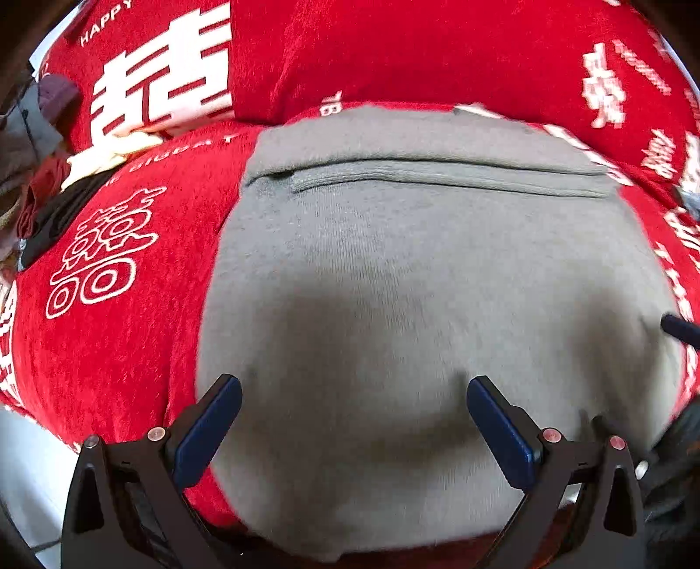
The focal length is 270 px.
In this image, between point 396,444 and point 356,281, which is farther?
point 356,281

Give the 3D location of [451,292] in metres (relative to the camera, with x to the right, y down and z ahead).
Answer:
(0.058, -0.003, 0.150)

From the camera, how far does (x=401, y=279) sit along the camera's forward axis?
15.6 centimetres

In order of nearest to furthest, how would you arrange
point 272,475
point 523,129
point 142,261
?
point 272,475 → point 142,261 → point 523,129

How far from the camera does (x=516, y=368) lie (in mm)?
126

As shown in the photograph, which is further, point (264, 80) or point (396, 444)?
point (264, 80)

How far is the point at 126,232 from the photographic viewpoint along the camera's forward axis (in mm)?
207

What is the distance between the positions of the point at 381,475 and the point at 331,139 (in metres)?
0.278

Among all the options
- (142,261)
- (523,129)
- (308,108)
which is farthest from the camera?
(308,108)

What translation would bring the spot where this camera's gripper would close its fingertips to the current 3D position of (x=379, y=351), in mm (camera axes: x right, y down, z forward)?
(15, -7, 7)

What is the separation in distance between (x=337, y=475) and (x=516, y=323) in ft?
0.420

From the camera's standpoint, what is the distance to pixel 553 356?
0.414 feet

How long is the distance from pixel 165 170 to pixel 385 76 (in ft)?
1.179

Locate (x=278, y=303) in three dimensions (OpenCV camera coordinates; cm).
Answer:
(-4.3, 0.4, 15.5)

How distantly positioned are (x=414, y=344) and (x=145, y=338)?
0.193 m

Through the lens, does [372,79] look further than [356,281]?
Yes

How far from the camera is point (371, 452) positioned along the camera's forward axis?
0.114 meters

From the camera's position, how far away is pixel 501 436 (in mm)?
76

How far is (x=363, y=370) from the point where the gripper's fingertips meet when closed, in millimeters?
7

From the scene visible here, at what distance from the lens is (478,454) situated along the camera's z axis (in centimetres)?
10.8

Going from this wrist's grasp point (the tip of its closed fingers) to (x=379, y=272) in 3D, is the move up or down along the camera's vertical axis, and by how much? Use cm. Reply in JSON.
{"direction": "up", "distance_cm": 5.0}

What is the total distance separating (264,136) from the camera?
0.945ft

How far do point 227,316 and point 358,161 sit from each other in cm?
15.6

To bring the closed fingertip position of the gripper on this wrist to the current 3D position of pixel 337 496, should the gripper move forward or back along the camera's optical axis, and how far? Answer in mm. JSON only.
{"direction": "back", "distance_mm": 27}

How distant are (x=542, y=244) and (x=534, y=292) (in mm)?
47

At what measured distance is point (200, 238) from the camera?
0.226 m

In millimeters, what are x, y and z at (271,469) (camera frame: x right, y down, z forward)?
(-40, 86, 111)
